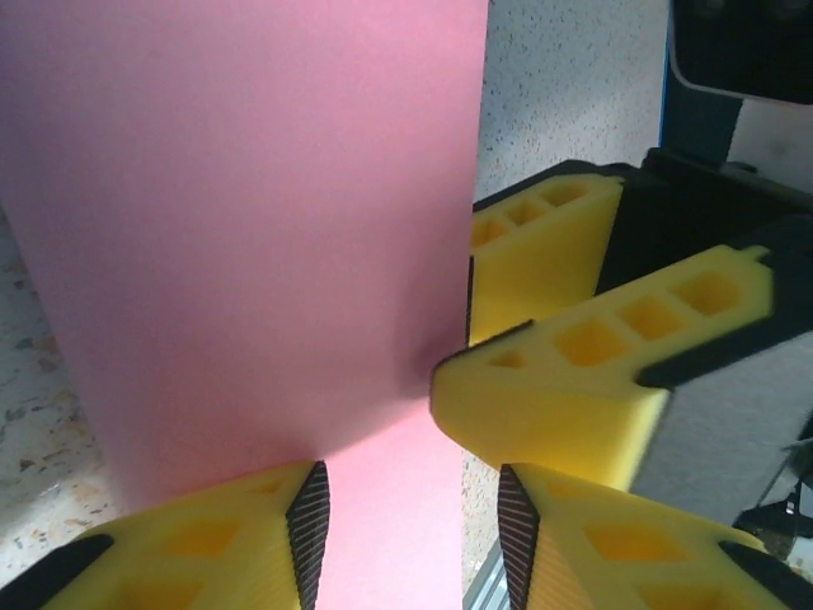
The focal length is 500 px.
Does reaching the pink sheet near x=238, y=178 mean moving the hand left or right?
Left, as far as I can tell.
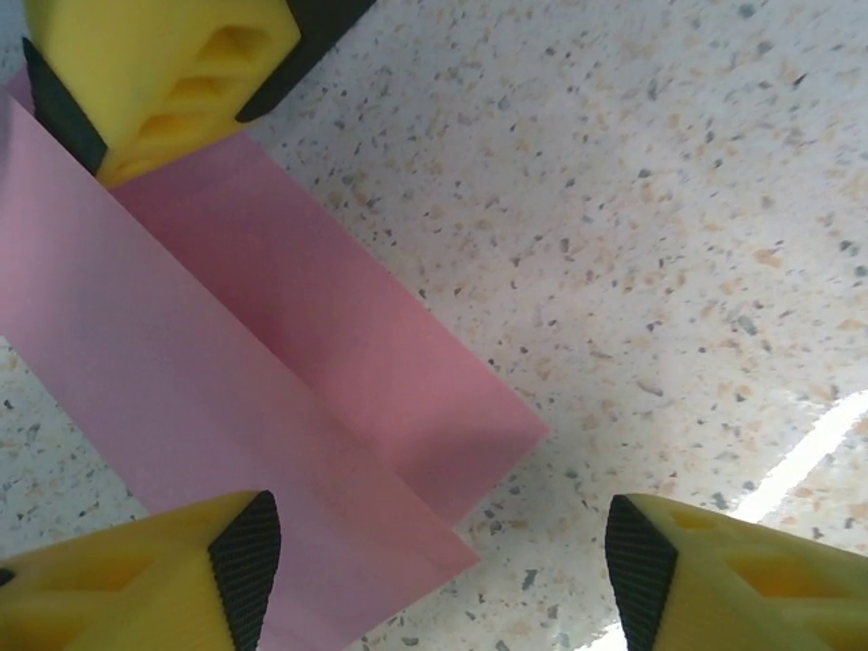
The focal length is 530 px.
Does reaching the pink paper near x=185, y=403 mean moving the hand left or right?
Left, as far as I can tell.
